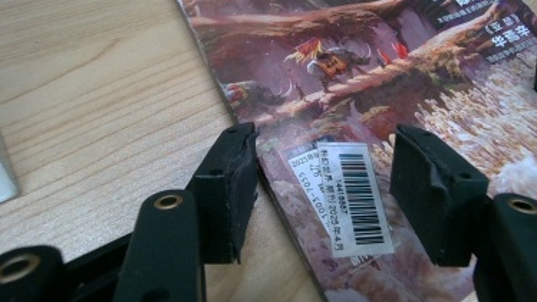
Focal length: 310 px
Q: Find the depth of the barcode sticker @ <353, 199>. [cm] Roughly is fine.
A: 9
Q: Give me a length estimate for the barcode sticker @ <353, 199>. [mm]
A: 32
